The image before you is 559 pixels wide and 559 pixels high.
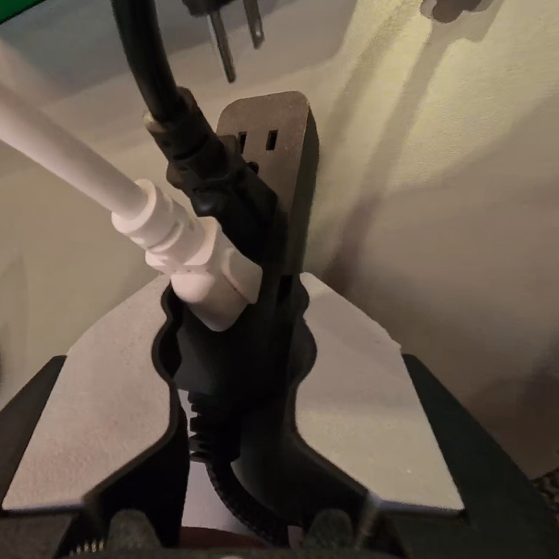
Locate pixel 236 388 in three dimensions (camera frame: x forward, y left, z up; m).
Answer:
(0.124, 0.015, -0.037)

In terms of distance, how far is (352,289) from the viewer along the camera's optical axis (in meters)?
0.151

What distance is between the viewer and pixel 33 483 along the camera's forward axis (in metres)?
0.056

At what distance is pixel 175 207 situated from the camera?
0.094 m

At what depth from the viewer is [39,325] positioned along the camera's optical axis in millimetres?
182

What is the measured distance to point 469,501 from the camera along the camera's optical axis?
0.063 metres

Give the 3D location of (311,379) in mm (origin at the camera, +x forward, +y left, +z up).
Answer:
(84, -6, -23)

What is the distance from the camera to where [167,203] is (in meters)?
0.092

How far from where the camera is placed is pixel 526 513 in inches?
2.44

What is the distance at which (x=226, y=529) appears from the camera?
0.131 m

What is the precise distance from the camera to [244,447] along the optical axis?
0.442ft
